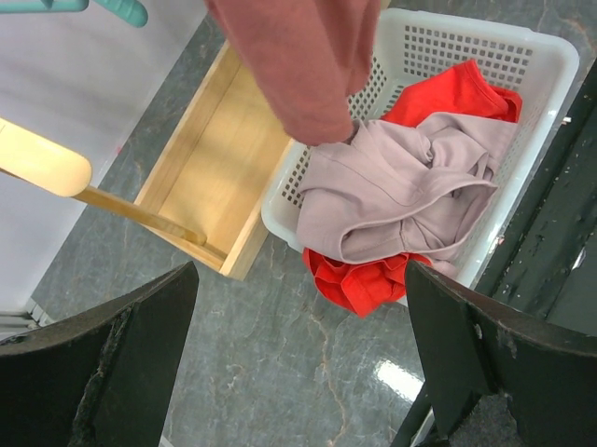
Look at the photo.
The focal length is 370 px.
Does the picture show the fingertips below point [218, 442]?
Nope.
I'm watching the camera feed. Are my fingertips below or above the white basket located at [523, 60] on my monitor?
Below.
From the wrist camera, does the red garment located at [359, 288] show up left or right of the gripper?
right
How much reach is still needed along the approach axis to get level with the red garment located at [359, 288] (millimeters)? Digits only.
110
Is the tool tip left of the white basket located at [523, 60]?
Yep.
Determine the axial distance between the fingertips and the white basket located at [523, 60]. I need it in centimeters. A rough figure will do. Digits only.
35
